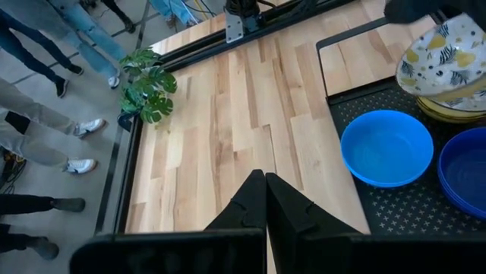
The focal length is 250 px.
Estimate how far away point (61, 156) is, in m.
1.962
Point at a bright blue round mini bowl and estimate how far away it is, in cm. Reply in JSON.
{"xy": [387, 144], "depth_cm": 40.1}
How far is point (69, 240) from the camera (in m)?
1.749
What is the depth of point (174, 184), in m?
0.551
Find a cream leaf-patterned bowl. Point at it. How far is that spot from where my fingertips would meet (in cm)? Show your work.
Where the fingertips would meet: at (268, 182), depth ≈ 11.0 cm
Cream leaf-patterned bowl: at (441, 68), depth ≈ 34.0 cm
Forward = object depth - fingertip depth = 34.0 - 11.0 = 23.0 cm
Right of the fingertips ≈ 26.5 cm
Down from the fingertips ≈ -11.7 cm
Straight-line distance = √(forward² + right² + down²) = √(23.0² + 26.5² + (-11.7)²) = 37.0 cm
